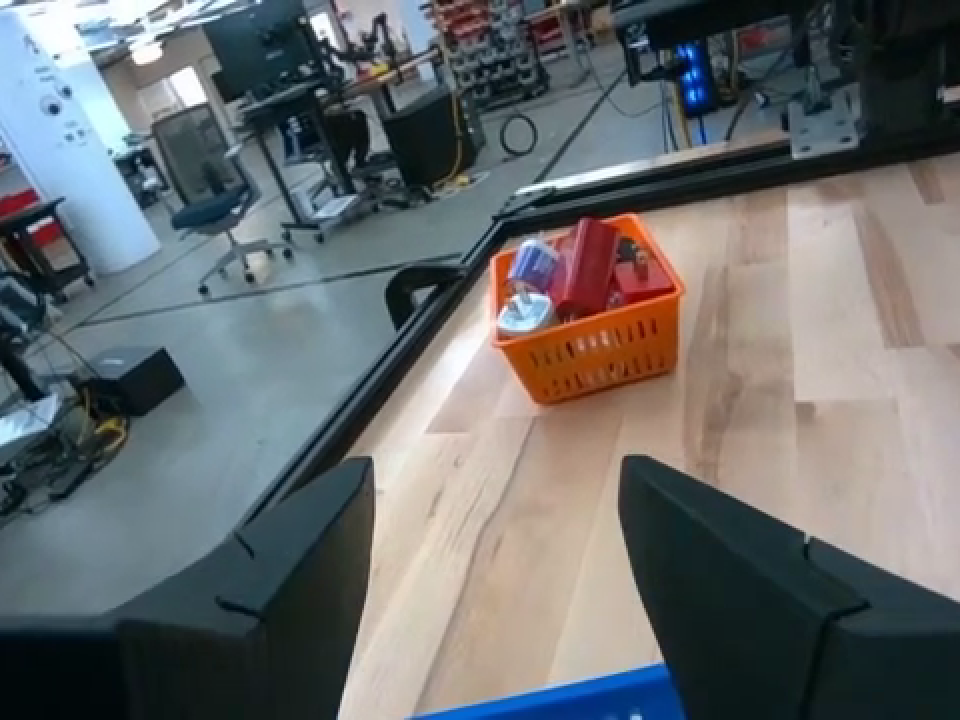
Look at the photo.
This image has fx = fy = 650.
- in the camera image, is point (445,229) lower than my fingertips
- No.
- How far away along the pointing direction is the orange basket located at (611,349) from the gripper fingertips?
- About 264 mm.
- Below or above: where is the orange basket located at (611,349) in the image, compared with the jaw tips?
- Above.
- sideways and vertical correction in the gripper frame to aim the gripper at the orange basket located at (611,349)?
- Right: 88 mm; down: 65 mm.
